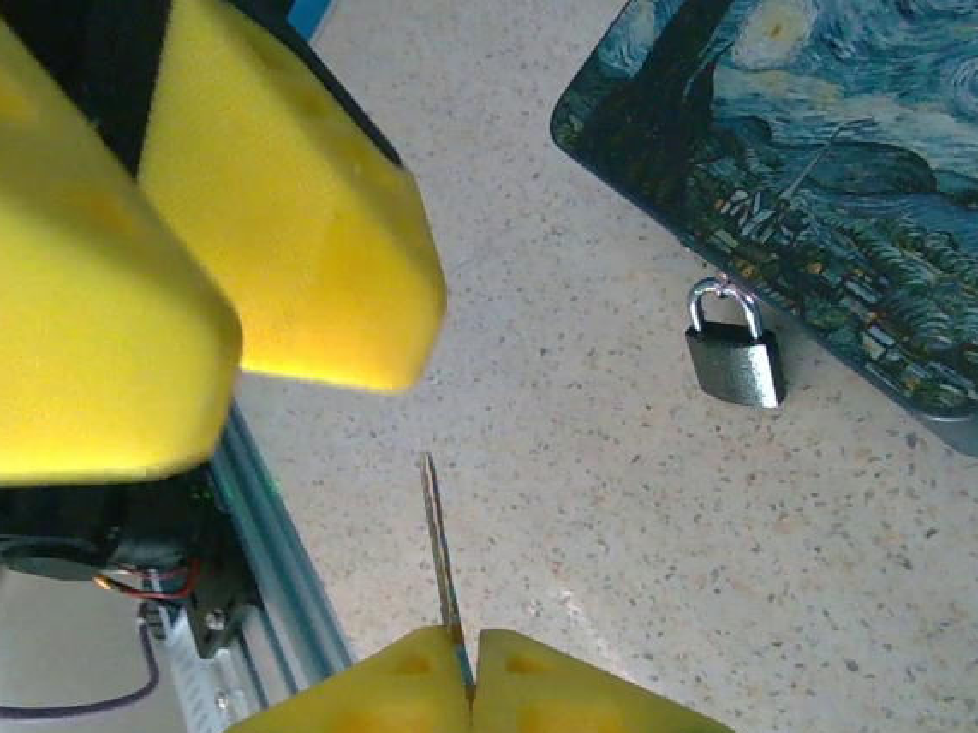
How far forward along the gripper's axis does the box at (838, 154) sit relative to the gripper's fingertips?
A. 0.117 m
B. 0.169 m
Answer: A
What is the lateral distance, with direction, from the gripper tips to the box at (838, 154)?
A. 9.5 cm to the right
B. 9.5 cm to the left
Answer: A
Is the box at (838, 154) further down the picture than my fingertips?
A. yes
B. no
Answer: B
